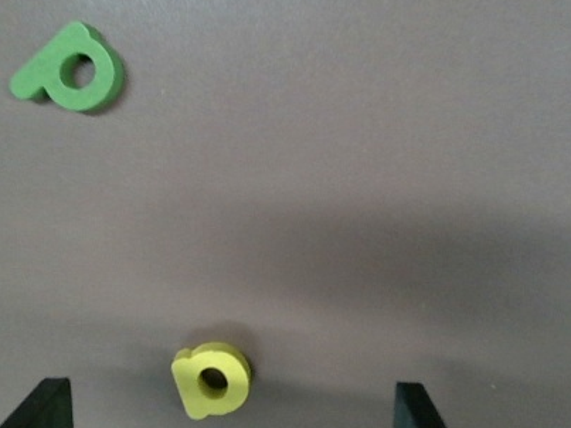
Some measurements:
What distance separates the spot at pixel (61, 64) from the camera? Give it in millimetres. Somewhere near 171 millimeters.
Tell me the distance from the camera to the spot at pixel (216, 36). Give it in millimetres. About 174 millimeters.
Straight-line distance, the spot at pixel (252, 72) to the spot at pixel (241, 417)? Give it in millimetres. Around 123 millimeters, point to point.
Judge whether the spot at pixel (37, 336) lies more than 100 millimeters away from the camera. Yes
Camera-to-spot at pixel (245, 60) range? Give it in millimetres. Estimated at 175 millimeters.
